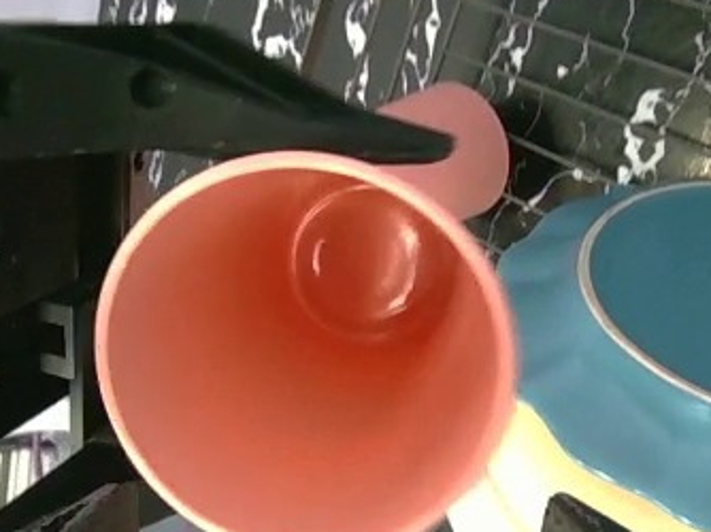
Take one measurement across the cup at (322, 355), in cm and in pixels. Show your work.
Actual size ≈ 8.6 cm
Edge pixels: (96, 355), (514, 355)
Size in pixels = 514 − 96 = 418 px
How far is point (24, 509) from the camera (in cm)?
20.1
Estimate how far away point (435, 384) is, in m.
0.217
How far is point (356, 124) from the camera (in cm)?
19.8
